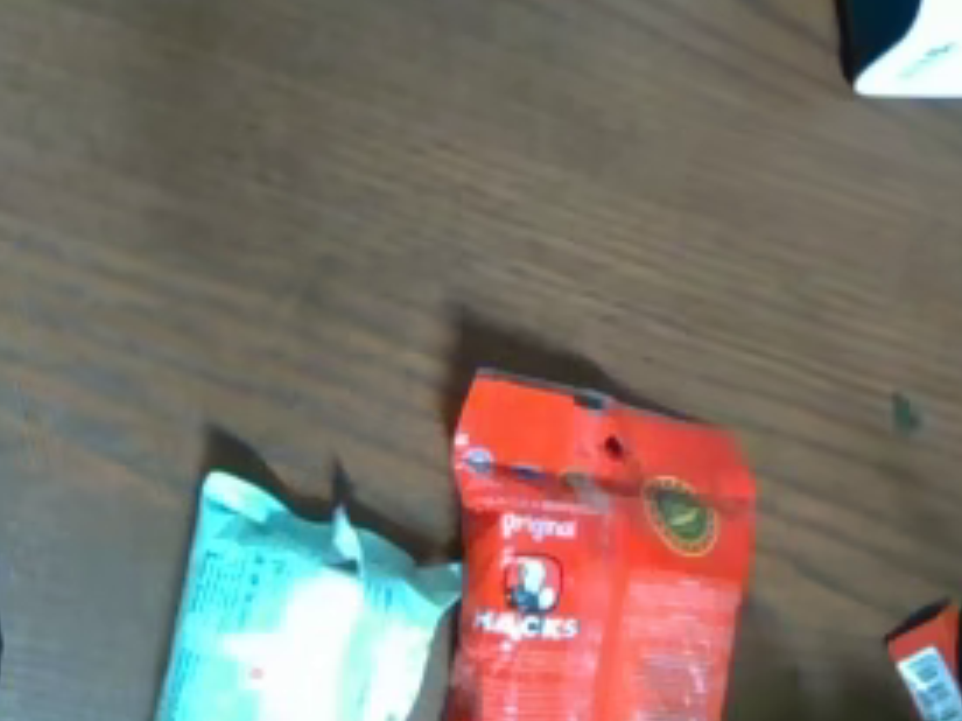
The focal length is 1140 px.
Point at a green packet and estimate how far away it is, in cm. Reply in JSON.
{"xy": [309, 600], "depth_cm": 31.8}
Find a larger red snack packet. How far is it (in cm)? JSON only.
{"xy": [606, 484], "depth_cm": 35.4}
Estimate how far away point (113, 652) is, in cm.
32.7
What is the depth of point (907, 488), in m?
0.43
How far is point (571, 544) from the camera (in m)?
0.34
